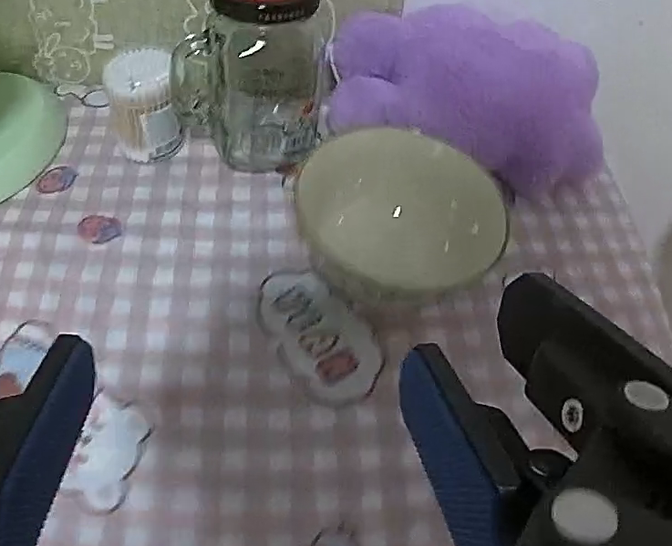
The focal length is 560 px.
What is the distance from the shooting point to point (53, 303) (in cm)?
32.0

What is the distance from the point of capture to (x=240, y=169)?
40.2 centimetres

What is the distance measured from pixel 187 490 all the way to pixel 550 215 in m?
0.325

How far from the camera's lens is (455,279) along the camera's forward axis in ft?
0.955

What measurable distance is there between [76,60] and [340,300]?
32.1 centimetres

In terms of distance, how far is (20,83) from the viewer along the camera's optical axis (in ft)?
1.343

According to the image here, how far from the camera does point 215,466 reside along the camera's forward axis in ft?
0.921

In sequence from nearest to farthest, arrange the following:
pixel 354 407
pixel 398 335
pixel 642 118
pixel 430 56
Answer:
pixel 354 407 → pixel 398 335 → pixel 430 56 → pixel 642 118

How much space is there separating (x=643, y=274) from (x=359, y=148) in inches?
9.80

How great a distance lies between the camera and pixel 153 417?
291 millimetres

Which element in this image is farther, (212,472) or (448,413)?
(212,472)

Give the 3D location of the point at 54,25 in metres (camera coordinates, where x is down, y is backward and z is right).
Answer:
(-0.212, -0.404, -0.239)

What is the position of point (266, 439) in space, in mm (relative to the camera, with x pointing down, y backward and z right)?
(91, -294, -35)

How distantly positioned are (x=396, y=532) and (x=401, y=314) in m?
0.136

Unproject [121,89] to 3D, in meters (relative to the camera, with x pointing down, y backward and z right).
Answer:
(-0.124, -0.347, -0.145)

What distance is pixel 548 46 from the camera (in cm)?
38.3

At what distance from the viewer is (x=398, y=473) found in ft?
0.959

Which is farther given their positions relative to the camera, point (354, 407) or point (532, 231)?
point (532, 231)

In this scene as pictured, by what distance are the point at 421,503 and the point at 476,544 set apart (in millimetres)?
222

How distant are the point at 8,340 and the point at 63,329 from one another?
36 mm

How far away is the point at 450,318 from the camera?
35.4 centimetres

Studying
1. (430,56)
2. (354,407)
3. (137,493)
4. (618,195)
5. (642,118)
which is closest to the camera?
(137,493)

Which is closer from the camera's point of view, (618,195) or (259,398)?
(259,398)
